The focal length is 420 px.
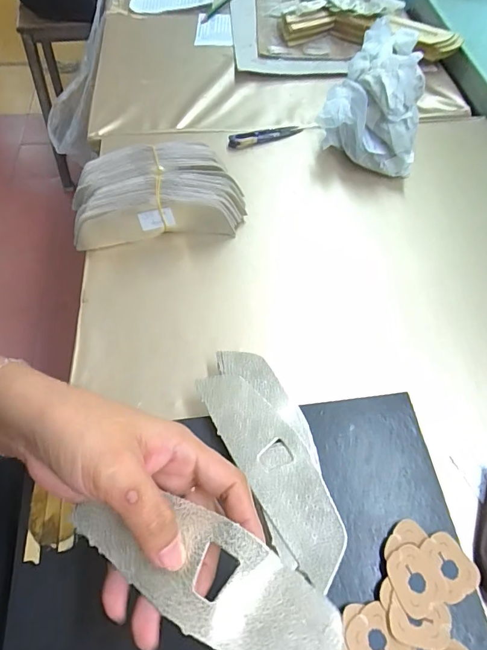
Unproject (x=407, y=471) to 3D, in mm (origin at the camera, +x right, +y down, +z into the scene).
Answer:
(124, 111, 315)

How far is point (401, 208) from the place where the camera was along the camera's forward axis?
1.606 ft

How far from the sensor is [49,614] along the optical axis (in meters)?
0.267

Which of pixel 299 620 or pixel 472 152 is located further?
pixel 472 152

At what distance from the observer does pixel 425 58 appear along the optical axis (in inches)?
24.38

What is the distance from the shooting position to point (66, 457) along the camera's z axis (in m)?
0.198

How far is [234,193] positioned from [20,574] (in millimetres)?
376

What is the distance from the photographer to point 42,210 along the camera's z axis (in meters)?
1.603

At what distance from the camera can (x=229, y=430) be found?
31.6cm

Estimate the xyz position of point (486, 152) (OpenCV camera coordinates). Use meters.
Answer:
(0.353, -0.250, 0.604)

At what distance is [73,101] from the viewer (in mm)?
811

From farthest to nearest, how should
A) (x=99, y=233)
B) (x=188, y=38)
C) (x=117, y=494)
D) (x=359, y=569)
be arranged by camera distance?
(x=188, y=38), (x=99, y=233), (x=359, y=569), (x=117, y=494)

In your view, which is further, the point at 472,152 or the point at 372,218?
the point at 472,152

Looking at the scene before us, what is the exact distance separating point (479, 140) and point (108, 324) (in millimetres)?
566

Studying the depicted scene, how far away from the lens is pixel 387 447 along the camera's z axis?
324mm

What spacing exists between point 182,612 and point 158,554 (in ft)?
0.097

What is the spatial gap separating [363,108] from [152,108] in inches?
11.70

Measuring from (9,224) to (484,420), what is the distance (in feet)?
5.827

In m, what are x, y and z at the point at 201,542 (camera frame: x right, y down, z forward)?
(-0.021, 0.109, 0.209)

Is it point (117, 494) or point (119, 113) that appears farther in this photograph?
point (119, 113)

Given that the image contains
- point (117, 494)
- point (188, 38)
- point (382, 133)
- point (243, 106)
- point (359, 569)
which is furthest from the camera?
point (188, 38)

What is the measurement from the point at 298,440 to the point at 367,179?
0.346 meters

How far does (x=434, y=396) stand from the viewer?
37.2cm
